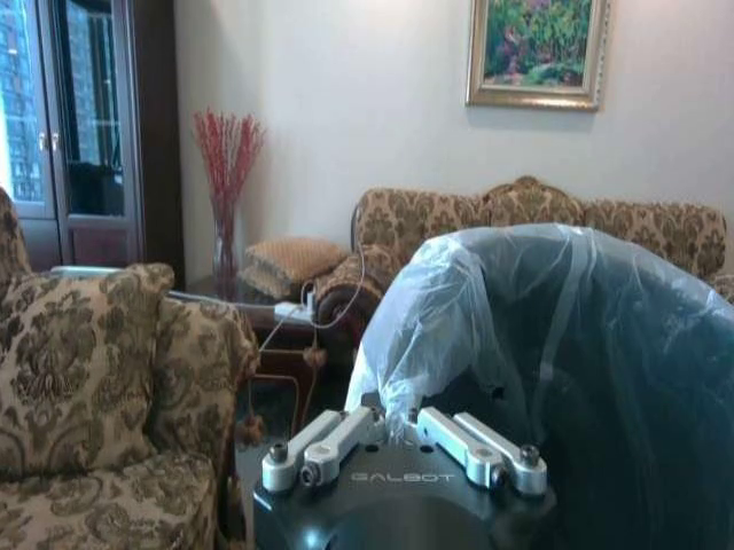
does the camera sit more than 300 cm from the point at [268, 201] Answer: No
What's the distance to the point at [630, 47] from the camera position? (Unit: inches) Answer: ~86.8 in
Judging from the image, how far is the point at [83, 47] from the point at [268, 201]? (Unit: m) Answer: ~1.106 m
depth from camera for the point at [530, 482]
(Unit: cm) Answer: ~12.8 cm
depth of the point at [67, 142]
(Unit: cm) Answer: ~198.4 cm
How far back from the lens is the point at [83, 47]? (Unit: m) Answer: ~1.955 m
